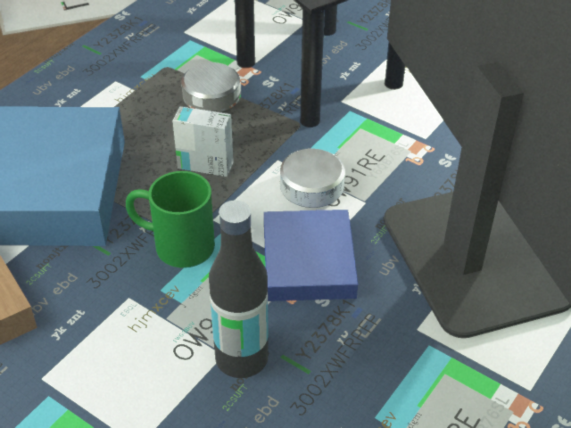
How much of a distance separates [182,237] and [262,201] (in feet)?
0.523

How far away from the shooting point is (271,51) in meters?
1.453

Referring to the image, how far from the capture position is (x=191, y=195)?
1.143 meters

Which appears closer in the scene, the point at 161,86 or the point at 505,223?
the point at 505,223

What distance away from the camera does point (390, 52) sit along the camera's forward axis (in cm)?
134.5

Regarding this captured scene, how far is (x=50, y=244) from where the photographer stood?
1.156m

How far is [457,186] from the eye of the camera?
3.531ft

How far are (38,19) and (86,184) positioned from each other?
6.768 feet

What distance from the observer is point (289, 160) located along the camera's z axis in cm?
122.3

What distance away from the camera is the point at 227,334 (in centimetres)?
97.0

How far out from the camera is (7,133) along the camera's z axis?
47.73 inches

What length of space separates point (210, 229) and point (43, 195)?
20.9cm

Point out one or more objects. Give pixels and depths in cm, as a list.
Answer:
- can (311,177): 119.9 cm
- monitor (492,160): 98.7 cm

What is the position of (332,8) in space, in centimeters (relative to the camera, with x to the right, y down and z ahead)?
(7.3, -32.1, 144.9)

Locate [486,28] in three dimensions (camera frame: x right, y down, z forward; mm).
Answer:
(212, -196, 979)

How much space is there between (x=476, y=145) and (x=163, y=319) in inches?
16.03

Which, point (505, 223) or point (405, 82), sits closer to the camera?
point (505, 223)

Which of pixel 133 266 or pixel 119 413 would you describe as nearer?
pixel 119 413
